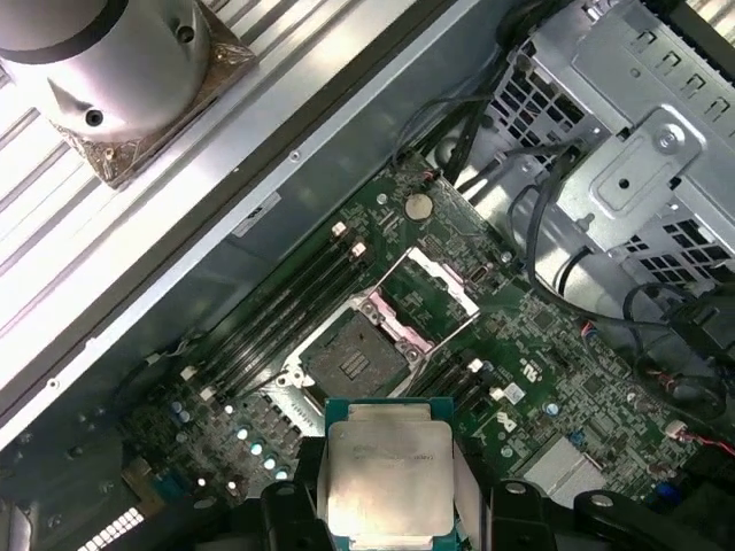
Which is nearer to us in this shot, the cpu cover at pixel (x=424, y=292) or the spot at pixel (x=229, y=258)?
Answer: spot at pixel (x=229, y=258)
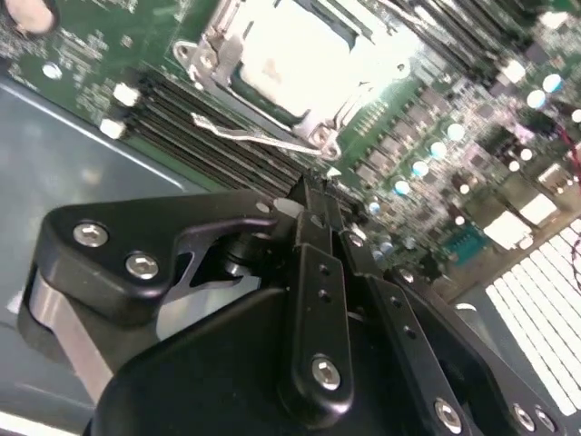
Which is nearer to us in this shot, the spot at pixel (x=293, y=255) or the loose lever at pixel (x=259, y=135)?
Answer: spot at pixel (x=293, y=255)
